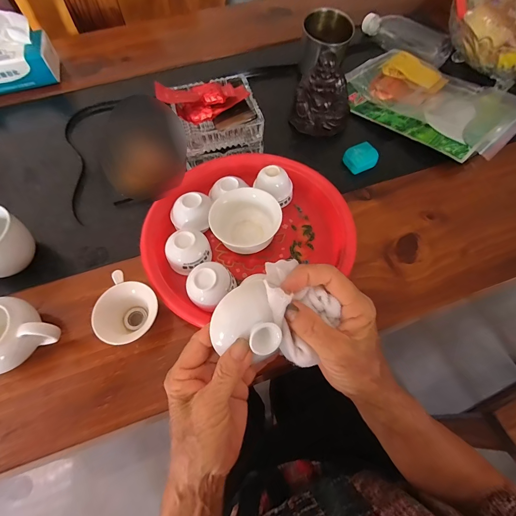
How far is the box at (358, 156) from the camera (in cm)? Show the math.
Endpoints: (343, 164), (377, 150)
Real size ≈ 5.4 cm
Size in pixels = sqrt((377 - 343)^2 + (164 - 150)^2) = 37 px
Focal length ≈ 310 px
Distance from the camera = focal length * real size / size in pixels = 310 * 5.4 / 37 = 45.2 cm
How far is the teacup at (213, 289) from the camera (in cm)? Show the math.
Endpoints: (224, 266), (191, 301)
Real size ≈ 5.5 cm
Size in pixels = sqrt((224 - 191)^2 + (301 - 266)^2) = 48 px
Distance from the camera = focal length * real size / size in pixels = 310 * 5.5 / 48 = 35.5 cm
